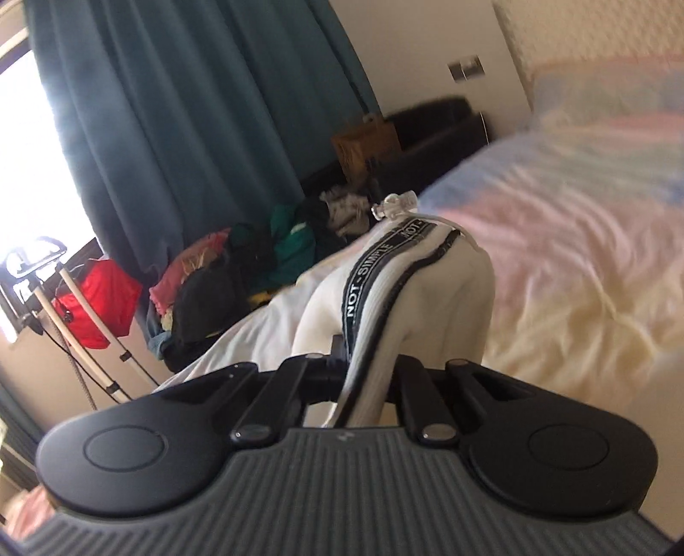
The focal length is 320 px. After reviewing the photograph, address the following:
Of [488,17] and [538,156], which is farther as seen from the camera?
[488,17]

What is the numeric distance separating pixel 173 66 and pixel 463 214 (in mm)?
1425

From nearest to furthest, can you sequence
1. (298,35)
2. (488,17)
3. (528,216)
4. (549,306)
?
(549,306)
(528,216)
(488,17)
(298,35)

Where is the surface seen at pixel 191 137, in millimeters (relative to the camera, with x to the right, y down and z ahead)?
(-697, -564, 1214)

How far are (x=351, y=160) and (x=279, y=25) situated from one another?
34.29 inches

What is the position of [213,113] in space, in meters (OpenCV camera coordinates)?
(-0.614, -0.690, 1.245)

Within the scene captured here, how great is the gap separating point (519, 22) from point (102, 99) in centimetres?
168.3

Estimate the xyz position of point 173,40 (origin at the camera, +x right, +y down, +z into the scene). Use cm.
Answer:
(-81.9, -105.3, 104.8)

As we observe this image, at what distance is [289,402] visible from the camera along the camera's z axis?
69 millimetres

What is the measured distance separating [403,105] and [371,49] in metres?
0.374

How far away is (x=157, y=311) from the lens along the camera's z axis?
1.087m

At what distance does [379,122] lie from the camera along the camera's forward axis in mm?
1412

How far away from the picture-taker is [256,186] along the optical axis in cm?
141.0

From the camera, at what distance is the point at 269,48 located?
131.4 centimetres

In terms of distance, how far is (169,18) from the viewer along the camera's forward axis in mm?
993

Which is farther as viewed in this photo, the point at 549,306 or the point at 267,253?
the point at 267,253

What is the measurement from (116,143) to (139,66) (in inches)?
15.05

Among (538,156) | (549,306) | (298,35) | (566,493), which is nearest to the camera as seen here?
(566,493)

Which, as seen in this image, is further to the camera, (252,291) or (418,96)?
(418,96)

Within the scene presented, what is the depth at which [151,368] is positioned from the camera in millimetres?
1087

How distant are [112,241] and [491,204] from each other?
1.372 meters

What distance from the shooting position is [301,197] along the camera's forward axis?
148.7 centimetres

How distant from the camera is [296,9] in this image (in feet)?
4.347
